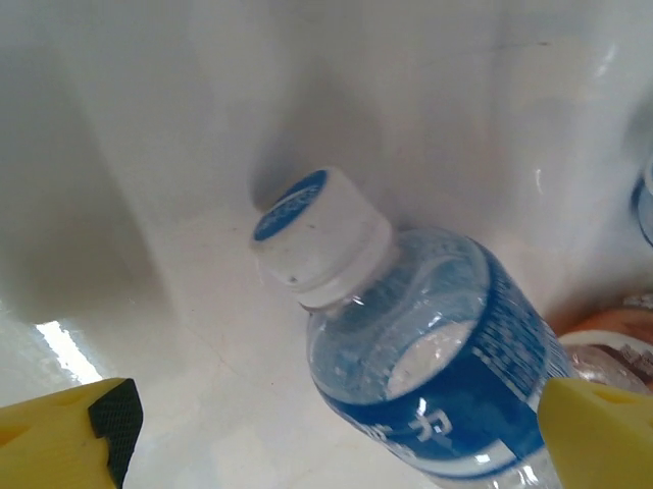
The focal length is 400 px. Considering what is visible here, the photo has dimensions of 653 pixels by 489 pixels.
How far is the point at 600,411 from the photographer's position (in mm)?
72

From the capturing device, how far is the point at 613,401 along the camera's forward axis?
0.243ft

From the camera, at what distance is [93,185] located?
0.289 feet

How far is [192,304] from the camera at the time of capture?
0.113 m

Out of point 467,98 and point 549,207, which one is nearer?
point 467,98

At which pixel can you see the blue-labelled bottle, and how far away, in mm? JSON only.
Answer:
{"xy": [439, 377], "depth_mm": 90}

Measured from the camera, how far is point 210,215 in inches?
4.05

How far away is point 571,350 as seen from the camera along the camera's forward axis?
0.184 m

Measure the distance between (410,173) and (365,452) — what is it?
13.9 cm

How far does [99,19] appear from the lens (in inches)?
2.96

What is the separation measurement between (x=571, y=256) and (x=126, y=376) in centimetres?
19.2

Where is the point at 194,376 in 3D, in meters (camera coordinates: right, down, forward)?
(-0.042, 0.042, 0.125)

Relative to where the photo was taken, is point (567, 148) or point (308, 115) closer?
point (308, 115)

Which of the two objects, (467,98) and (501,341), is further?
(467,98)

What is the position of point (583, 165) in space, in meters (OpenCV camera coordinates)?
(0.103, -0.032, 0.160)

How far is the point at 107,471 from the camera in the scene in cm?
8.2

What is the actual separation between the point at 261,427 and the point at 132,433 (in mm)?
67

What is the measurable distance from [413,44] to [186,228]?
7.6 cm
